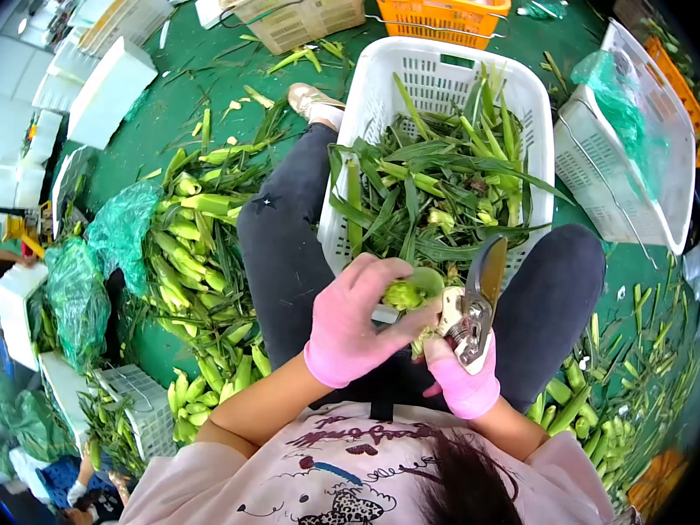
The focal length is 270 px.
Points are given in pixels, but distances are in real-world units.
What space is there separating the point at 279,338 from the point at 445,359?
29.5 cm

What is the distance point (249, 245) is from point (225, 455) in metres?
0.318

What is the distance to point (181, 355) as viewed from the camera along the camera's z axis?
2.897 ft

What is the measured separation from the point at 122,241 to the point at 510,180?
4.116 feet

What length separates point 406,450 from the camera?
191 millimetres

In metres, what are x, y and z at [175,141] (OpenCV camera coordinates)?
(-0.740, -0.522, 0.889)

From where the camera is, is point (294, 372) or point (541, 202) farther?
point (541, 202)

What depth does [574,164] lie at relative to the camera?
0.518 metres

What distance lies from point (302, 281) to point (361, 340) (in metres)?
0.210

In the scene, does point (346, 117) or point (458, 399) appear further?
point (346, 117)

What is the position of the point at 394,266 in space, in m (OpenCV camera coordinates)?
(0.037, 0.003, 0.224)

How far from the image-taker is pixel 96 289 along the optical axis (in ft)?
2.457

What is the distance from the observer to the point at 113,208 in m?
0.704

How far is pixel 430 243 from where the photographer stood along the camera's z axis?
19.68 inches

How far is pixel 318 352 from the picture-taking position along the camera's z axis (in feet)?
0.824

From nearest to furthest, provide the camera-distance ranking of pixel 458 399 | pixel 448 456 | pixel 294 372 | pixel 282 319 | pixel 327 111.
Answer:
pixel 448 456, pixel 458 399, pixel 294 372, pixel 282 319, pixel 327 111

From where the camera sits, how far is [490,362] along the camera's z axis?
208 millimetres

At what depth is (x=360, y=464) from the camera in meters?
0.176

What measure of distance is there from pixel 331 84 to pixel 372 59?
0.381 m

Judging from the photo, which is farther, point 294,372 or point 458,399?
point 294,372

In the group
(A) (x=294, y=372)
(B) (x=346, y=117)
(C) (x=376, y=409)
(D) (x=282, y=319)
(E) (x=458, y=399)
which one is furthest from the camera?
(B) (x=346, y=117)

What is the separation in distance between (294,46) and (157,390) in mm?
1532

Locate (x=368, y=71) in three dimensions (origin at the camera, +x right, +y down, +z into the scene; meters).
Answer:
(0.047, -0.408, 0.471)
